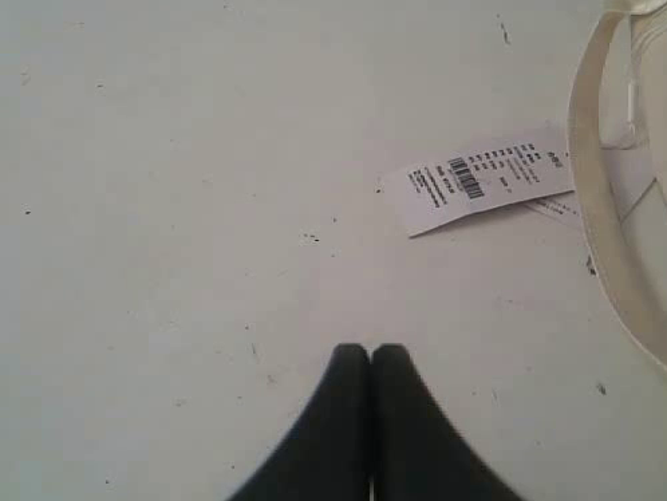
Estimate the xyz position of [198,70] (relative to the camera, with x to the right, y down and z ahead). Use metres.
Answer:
(-0.091, -0.123, 0.448)

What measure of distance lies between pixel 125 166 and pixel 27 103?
106mm

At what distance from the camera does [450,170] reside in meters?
0.355

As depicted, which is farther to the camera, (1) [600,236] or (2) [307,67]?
(2) [307,67]

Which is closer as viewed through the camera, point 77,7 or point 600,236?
point 600,236

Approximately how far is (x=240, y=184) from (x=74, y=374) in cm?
13.0

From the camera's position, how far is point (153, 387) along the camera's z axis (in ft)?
0.902

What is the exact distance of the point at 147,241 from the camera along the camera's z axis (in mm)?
335

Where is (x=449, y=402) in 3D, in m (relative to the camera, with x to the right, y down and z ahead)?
(0.045, 0.058, 0.255)

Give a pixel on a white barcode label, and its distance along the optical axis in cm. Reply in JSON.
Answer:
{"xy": [478, 178], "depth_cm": 34.8}

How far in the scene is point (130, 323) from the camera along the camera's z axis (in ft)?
0.980

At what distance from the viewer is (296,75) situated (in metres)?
0.434

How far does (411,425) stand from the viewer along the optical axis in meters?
0.089

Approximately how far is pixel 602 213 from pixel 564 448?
0.126 meters

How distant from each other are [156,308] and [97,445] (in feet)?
0.215

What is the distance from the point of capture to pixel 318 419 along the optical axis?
0.091m

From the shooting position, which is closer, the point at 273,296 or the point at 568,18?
the point at 273,296

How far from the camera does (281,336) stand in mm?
286
